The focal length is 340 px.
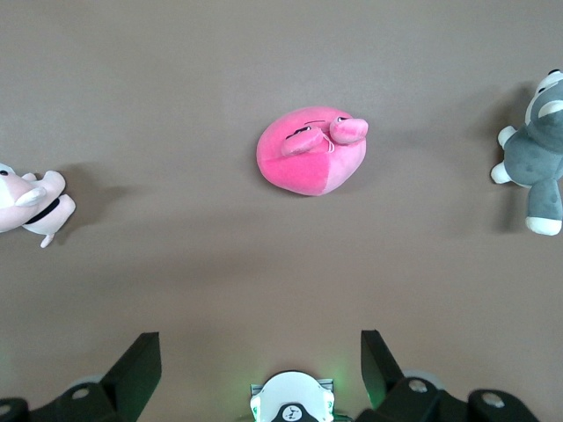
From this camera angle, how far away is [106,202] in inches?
26.63

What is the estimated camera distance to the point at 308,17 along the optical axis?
2.029 ft

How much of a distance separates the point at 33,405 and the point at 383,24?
42.72 inches

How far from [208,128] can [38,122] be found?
0.326 metres

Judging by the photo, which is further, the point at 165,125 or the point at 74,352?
the point at 74,352

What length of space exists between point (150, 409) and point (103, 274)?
333 millimetres

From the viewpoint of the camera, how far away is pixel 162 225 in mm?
687

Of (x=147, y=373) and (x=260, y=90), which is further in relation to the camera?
(x=260, y=90)

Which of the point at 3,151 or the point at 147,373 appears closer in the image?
the point at 147,373

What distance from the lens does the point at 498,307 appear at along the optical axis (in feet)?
2.408

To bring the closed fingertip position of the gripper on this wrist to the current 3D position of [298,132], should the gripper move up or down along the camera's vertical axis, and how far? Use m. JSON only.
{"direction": "up", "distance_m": 0.177}

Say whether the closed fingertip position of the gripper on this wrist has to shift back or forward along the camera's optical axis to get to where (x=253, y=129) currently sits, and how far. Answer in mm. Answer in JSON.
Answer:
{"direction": "forward", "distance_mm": 491}

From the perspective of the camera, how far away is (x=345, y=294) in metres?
0.723

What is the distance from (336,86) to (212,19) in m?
0.258

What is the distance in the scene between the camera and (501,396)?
3.73 inches

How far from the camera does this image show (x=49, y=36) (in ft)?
2.025

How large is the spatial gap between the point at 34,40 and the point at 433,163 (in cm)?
78.5

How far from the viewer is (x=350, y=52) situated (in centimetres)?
63.1

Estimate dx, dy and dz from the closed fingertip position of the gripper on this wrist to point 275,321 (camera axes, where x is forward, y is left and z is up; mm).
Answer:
(567, 6, -175)

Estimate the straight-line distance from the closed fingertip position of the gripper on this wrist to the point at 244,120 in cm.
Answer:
54.5

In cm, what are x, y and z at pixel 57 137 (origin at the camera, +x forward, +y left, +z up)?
(65.1, 43.6, 14.4)

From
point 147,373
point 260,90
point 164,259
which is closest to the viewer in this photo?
point 147,373

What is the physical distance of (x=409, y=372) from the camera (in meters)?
0.761

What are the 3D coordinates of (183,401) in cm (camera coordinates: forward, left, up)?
(76.5, 22.7, -42.9)

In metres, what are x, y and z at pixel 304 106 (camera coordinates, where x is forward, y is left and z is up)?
(0.649, -0.040, 0.201)

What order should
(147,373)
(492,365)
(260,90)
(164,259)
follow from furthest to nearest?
(492,365)
(164,259)
(260,90)
(147,373)

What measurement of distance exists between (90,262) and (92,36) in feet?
1.434
